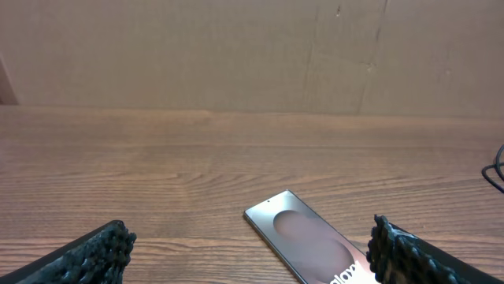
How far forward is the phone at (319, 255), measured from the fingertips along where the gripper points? Approximately 128 millimeters
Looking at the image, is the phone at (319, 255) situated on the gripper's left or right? Right
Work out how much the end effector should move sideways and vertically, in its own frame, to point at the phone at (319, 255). Right 74 millimeters, down 165 millimeters
